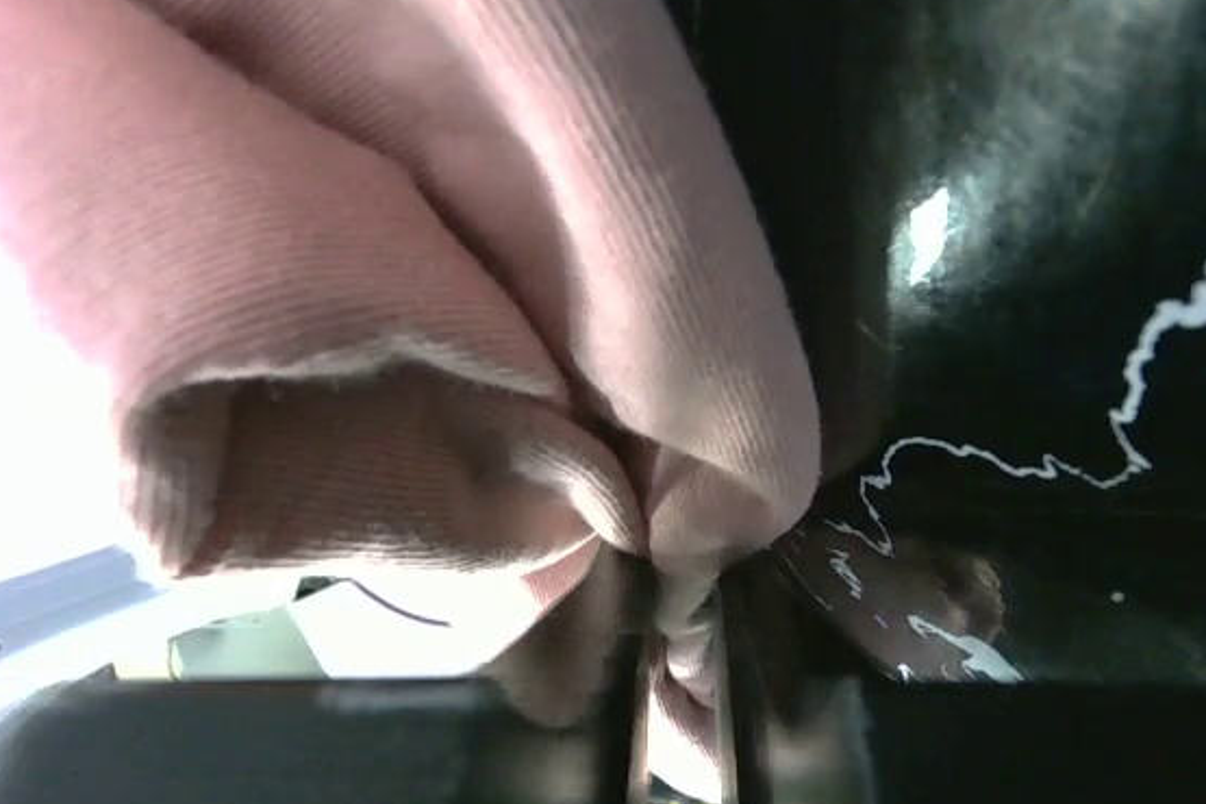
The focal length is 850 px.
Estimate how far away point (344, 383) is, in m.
0.073
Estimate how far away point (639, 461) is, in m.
0.096
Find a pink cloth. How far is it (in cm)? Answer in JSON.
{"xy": [370, 190], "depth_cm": 6.6}
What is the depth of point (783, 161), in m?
0.065
